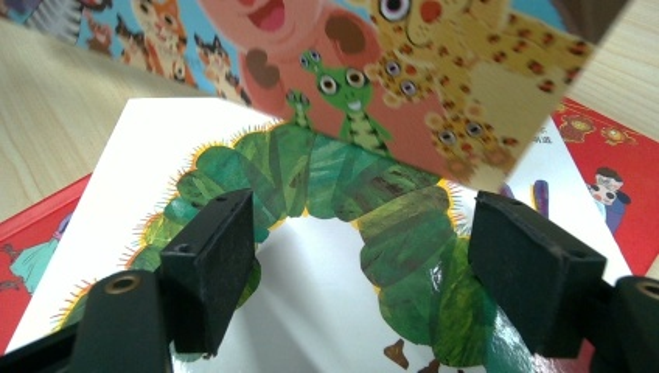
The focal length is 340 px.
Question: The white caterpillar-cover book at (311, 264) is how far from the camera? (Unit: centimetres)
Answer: 10.3 centimetres.

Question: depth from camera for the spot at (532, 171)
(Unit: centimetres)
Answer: 12.3 centimetres.

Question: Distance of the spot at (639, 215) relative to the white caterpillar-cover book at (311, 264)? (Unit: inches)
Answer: 4.9 inches.

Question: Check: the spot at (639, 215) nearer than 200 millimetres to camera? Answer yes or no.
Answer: Yes.

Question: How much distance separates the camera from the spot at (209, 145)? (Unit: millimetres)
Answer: 130 millimetres.

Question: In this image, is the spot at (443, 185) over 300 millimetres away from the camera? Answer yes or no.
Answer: No.

